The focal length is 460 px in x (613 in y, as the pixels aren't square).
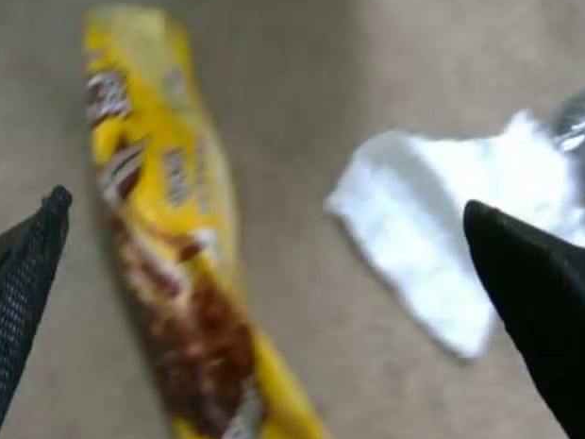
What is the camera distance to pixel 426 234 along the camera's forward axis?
0.964 ft

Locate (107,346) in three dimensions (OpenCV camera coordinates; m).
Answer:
(-0.084, 0.043, 0.198)

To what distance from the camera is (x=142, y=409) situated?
0.642ft

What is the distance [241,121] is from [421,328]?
0.452 ft

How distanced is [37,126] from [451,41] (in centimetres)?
29.2

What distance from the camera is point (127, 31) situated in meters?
0.204

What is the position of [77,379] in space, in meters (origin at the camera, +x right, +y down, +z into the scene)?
(-0.093, 0.052, 0.189)

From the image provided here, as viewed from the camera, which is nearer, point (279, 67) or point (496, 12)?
point (279, 67)

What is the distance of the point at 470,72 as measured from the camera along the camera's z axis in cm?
36.0

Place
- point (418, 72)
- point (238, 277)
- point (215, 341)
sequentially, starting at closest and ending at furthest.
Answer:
point (215, 341) → point (238, 277) → point (418, 72)

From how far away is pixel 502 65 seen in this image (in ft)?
1.228

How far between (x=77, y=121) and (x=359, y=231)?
0.164 meters

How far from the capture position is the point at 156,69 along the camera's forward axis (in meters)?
0.210

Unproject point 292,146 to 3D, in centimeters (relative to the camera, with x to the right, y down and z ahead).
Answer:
(-0.2, -3.3, 28.0)

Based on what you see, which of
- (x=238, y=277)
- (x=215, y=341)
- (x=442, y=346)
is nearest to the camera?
(x=215, y=341)

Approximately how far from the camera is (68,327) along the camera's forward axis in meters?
0.194

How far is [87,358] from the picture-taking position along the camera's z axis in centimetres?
19.3

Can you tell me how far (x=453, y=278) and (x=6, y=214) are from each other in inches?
9.77

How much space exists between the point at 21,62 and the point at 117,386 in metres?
0.136

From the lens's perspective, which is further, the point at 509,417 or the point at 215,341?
the point at 509,417

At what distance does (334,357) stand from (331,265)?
0.039 m

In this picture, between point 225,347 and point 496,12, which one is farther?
point 496,12

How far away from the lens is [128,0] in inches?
10.32
